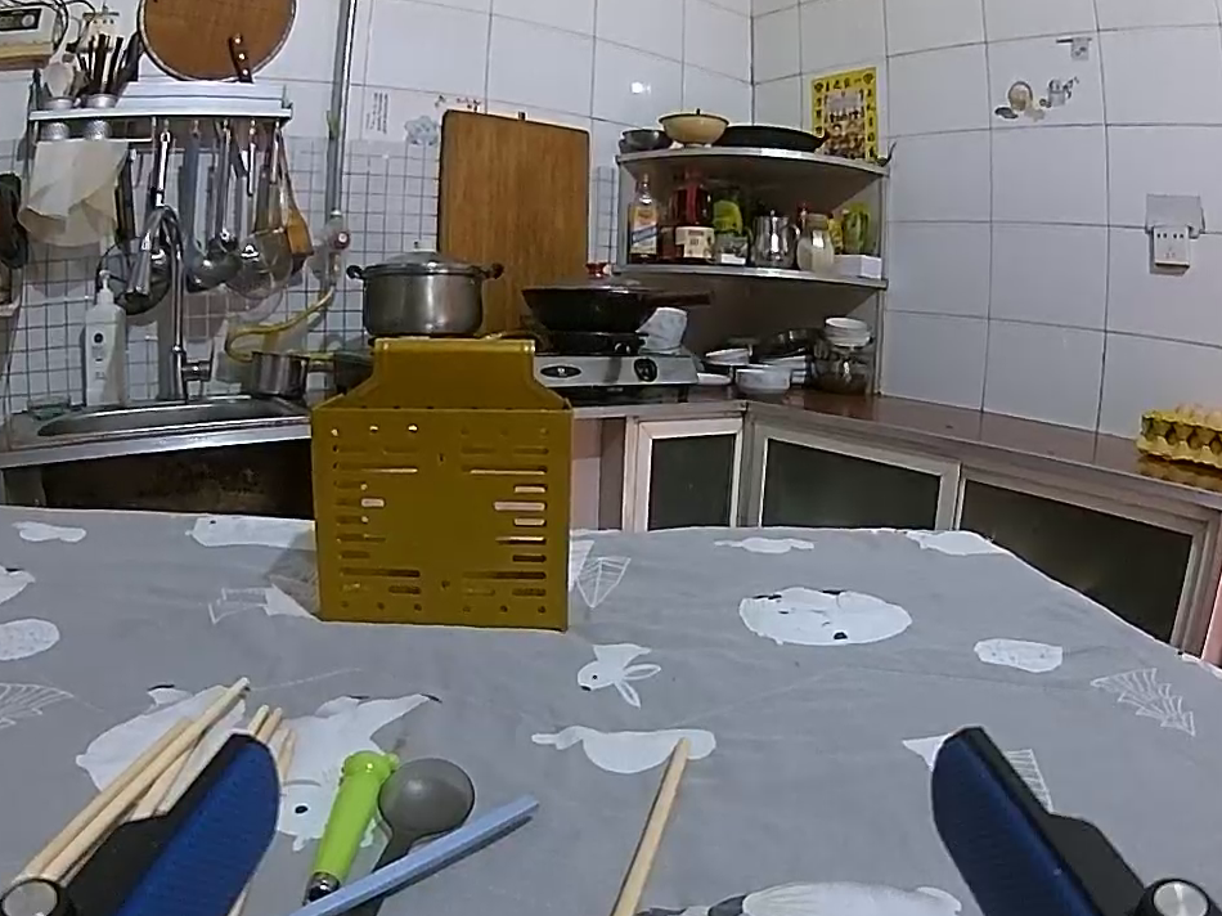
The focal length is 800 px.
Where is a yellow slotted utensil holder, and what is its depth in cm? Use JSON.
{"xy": [445, 495], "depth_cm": 44.9}
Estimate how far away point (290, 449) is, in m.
1.28
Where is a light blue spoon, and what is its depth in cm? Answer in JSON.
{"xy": [394, 881], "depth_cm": 22.9}
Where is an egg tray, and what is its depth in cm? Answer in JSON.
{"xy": [1213, 438], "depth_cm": 112.9}
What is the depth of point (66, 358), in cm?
140.1
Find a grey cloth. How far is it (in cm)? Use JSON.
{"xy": [857, 688], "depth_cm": 39.3}
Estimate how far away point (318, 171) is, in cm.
163.3
